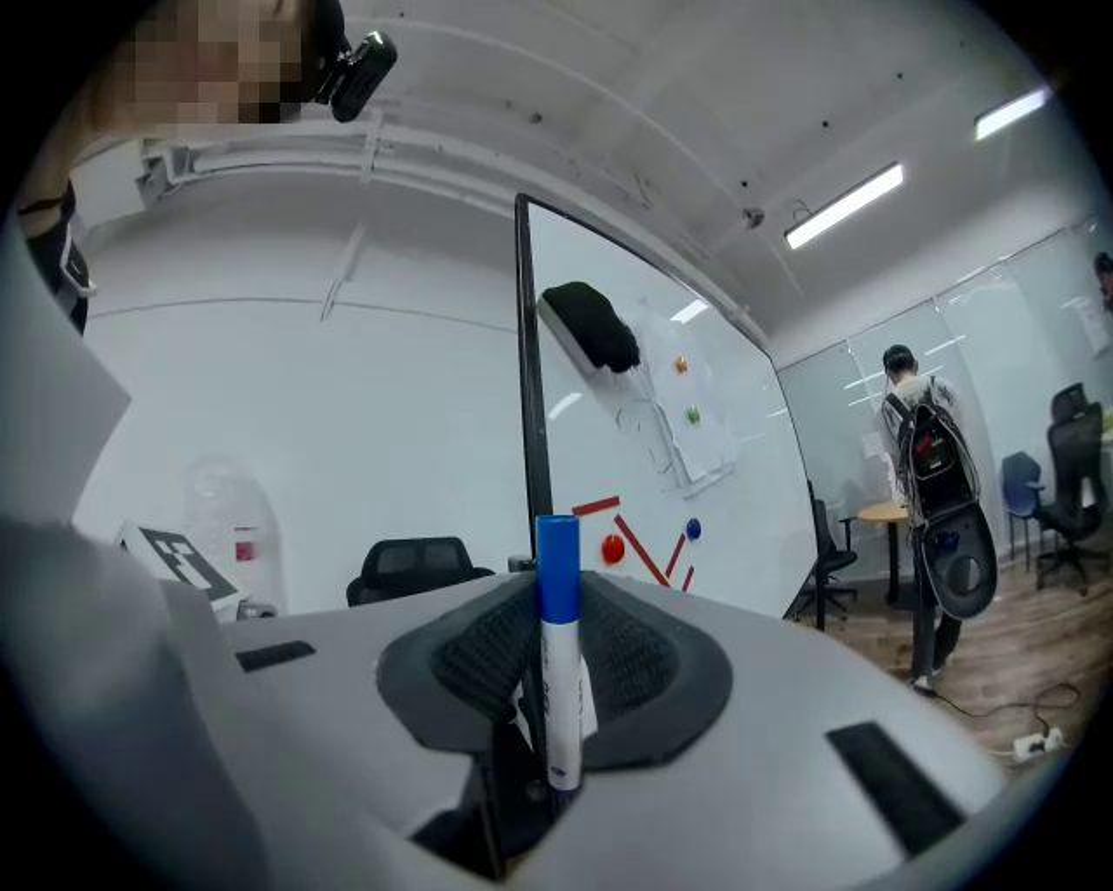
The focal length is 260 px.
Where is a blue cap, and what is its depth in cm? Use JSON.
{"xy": [559, 533], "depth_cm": 10.1}
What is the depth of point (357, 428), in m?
0.880
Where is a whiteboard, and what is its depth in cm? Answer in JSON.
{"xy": [613, 428], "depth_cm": 31.3}
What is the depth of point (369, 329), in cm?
100.5
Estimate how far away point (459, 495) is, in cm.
101.7
